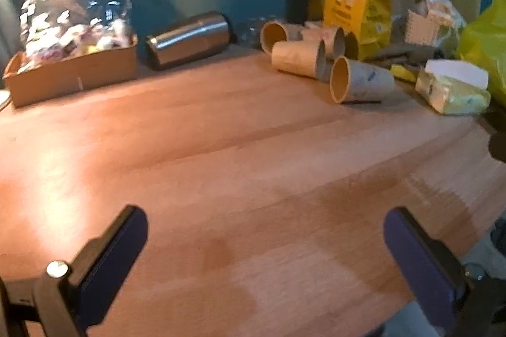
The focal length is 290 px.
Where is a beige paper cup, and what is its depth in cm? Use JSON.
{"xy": [355, 82], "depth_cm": 39.5}
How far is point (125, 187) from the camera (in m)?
0.272
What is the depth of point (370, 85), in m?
0.402
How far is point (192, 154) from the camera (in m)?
0.324
